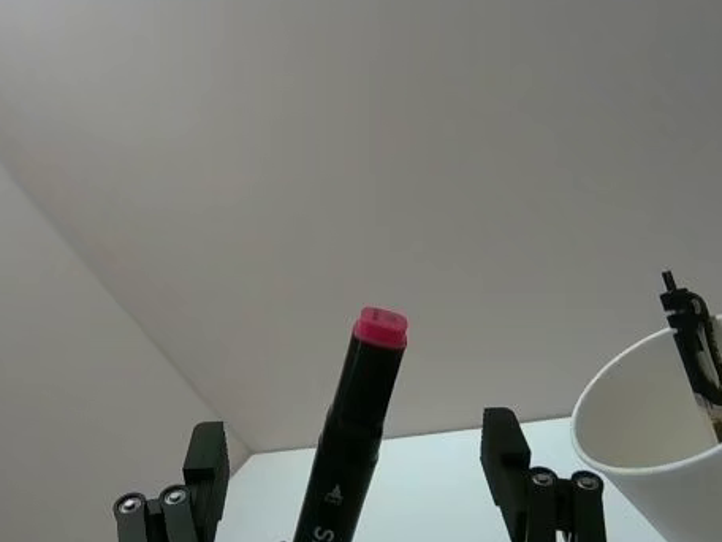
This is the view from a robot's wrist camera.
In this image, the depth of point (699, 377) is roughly 27 cm.
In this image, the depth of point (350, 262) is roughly 53 cm.
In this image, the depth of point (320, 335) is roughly 62 cm.
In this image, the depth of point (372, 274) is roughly 52 cm.
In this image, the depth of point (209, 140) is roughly 53 cm.
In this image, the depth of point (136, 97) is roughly 55 cm.
